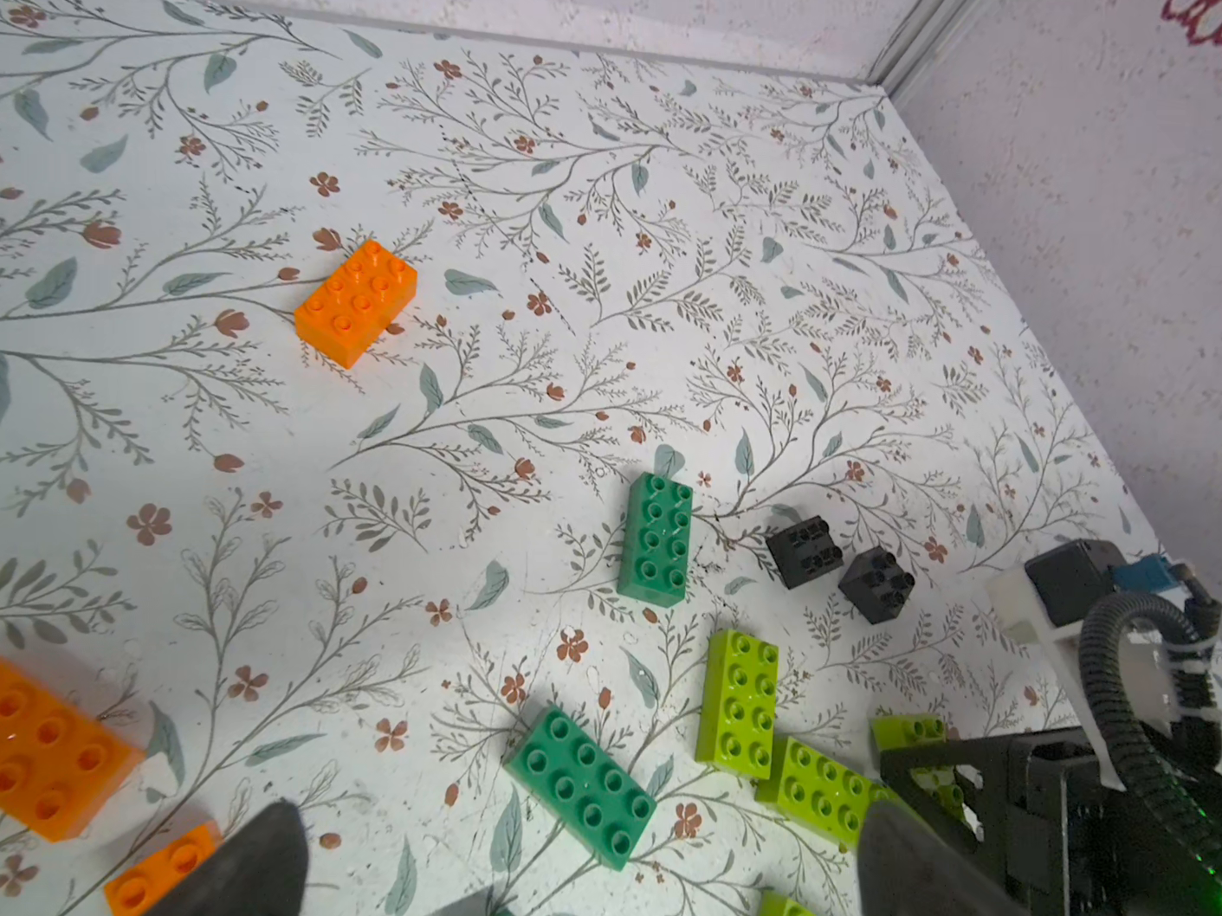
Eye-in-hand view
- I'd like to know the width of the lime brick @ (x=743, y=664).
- 1.5in
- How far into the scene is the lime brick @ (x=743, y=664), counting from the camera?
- 12.0in
